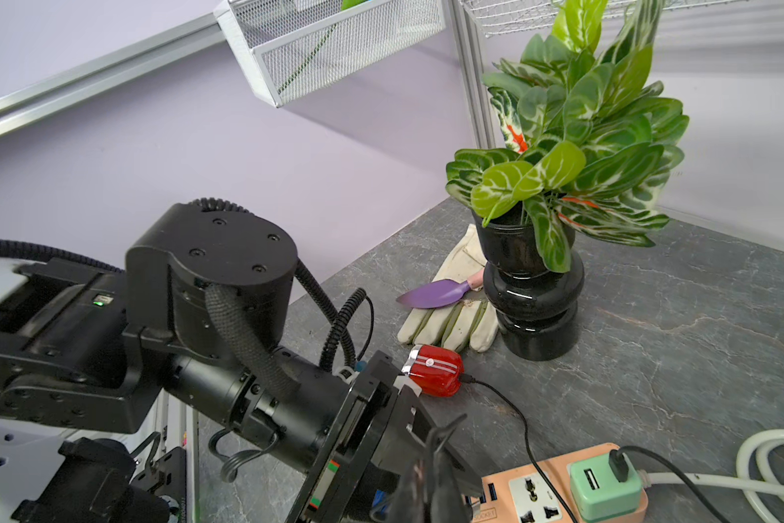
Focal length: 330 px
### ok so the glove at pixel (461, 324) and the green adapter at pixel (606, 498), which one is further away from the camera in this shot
glove

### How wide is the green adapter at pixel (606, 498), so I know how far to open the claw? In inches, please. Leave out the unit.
1.7

